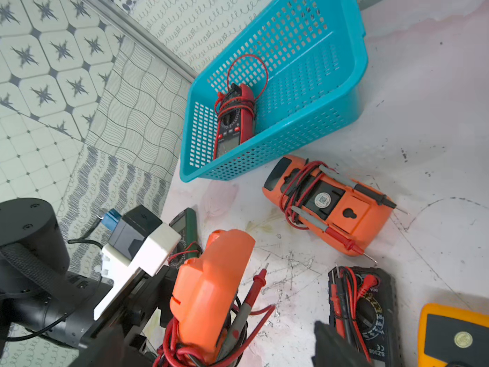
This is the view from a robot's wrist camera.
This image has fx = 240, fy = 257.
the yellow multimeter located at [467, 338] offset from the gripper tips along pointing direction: 2.6 in
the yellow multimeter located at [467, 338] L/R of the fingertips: Right
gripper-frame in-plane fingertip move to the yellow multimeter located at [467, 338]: 8.2 in to the right, 3.6 in down
